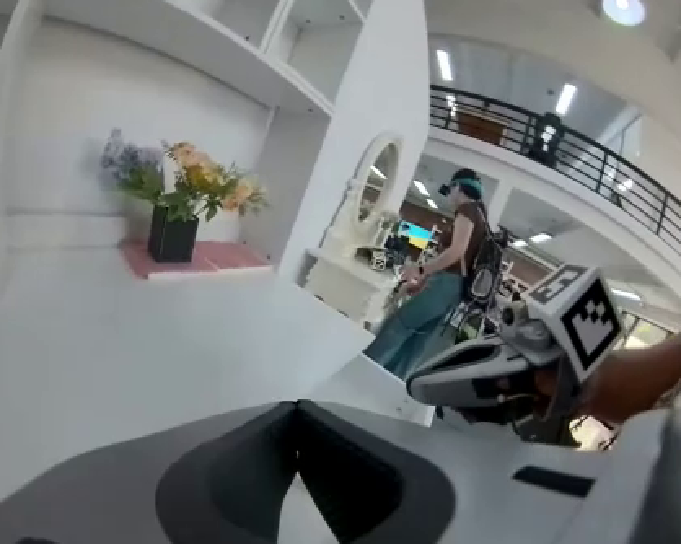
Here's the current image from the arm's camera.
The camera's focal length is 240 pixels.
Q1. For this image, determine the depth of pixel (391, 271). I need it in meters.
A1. 1.54 m from the camera.

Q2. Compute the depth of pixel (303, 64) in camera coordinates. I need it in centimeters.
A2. 65 cm or so.

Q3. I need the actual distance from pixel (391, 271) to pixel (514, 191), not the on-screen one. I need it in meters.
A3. Estimated: 3.35 m.

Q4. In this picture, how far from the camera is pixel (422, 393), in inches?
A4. I'd say 8 in.

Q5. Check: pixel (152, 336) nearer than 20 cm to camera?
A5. No

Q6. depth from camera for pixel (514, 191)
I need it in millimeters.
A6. Looks like 3496 mm.

